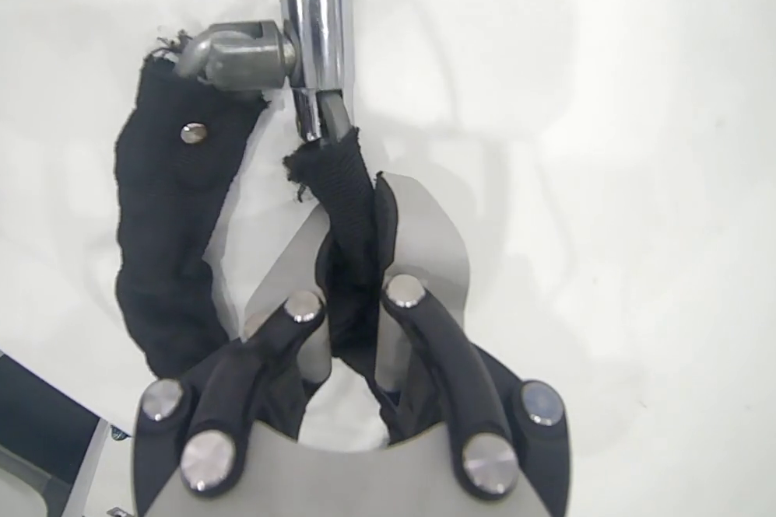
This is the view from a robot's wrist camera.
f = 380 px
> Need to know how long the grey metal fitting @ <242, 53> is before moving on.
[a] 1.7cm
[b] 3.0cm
b
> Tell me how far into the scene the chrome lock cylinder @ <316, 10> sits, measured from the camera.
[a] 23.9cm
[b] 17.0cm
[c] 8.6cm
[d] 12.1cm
c
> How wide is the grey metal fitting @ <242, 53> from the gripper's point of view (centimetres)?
1.6cm
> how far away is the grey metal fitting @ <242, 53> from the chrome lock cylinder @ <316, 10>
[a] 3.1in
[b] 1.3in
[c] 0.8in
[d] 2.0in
c
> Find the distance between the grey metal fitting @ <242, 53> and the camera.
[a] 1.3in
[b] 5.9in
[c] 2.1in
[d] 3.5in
d
